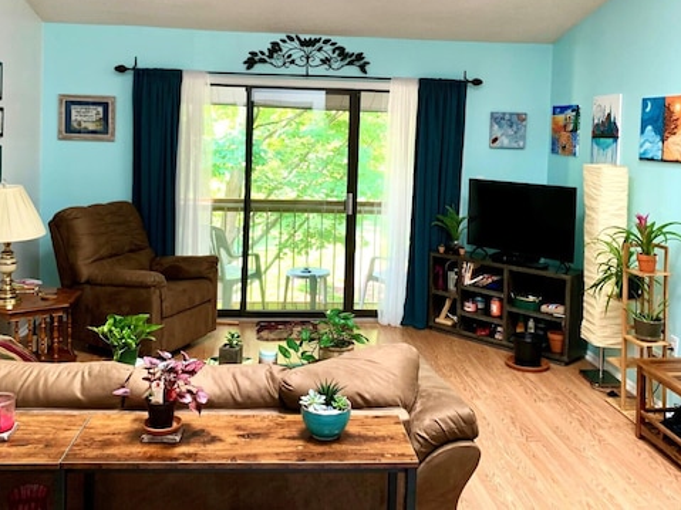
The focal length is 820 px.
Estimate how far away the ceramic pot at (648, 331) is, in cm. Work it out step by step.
Edges: (633, 328), (663, 328)
True size ≈ 16.4 cm
Size in pixels = 663 − 633 = 30 px
Depth = focal length × true size ÷ size in pixels = 820 × 16.4 ÷ 30 = 448.3 cm
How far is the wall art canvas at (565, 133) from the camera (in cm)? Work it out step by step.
Edges: (566, 104), (566, 156)
True size ≈ 39.7 cm
Size in pixels = 156 − 104 = 52 px
Depth = focal length × true size ÷ size in pixels = 820 × 39.7 ÷ 52 = 626.0 cm
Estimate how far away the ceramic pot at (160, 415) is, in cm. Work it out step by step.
Edges: (147, 412), (174, 412)
True size ≈ 7.5 cm
Size in pixels = 174 − 147 = 27 px
Depth = focal length × true size ÷ size in pixels = 820 × 7.5 ÷ 27 = 227.8 cm
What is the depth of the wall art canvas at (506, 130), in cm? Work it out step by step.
Edges: (508, 111), (508, 149)
True size ≈ 30.8 cm
Size in pixels = 149 − 111 = 38 px
Depth = focal length × true size ÷ size in pixels = 820 × 30.8 ÷ 38 = 664.6 cm
